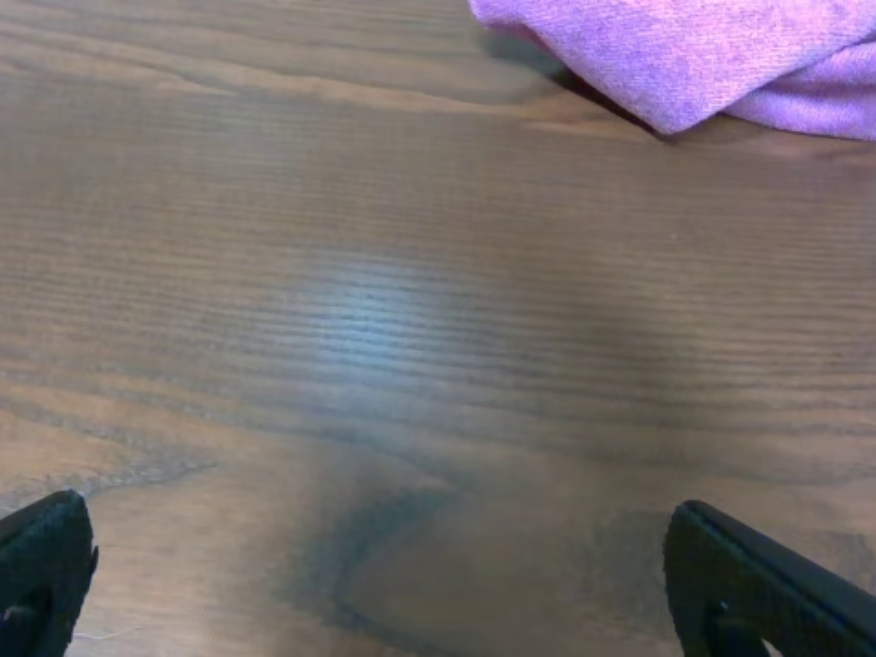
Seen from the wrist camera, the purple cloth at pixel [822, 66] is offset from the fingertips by 19.5 cm to the right.
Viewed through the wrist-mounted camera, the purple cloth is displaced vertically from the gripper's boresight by 6.8 cm up.
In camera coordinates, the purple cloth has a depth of 25.6 cm.
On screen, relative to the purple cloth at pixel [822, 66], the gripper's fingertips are lower.
